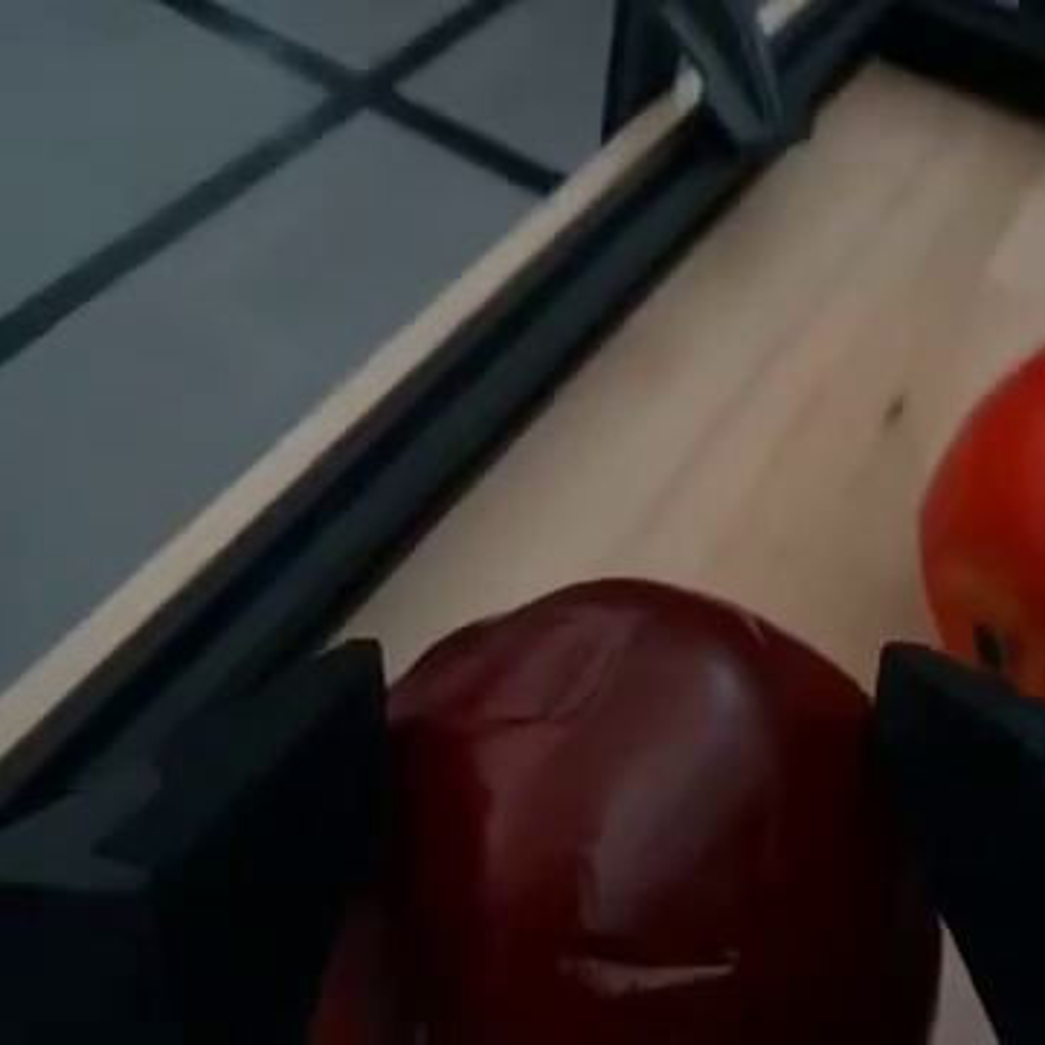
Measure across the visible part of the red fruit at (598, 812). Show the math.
Real size ≈ 5.0 cm
Opposite edges: (402, 812), (883, 812)
Size in pixels = 883 − 402 = 481 px
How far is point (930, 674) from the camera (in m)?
0.096
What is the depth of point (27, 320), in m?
1.235
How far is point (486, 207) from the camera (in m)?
1.419
